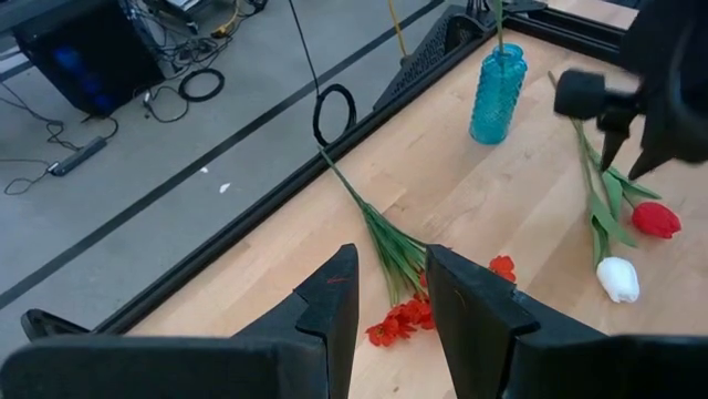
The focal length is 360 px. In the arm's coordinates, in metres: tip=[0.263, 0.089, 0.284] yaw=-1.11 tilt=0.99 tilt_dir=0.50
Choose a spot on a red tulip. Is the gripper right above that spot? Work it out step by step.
Red tulip: at (655, 221)
Going straight down, the gripper lands: below the picture
Offset right in the picture ≈ 0.314 m
Offset up in the picture ≈ 0.174 m
Picture right, in the arm's axes = (cos(yaw), sin(yaw)) = (cos(-1.11), sin(-1.11)) = (0.445, -0.896)
Picture up, in the arm's axes = (-sin(yaw), cos(yaw)) = (0.896, 0.445)
Move = offset right × picture right + offset up × picture up = 0.314 × (0.445, -0.896) + 0.174 × (0.896, 0.445) = (0.296, -0.204) m
Target = tip + move = (0.263, 0.089) + (0.296, -0.204) = (0.559, -0.115) m
Distance to move = √(0.296² + (-0.204)²) = 0.359 m
Lined up (within 0.02 m)? 0.359 ≥ 0.02, so no
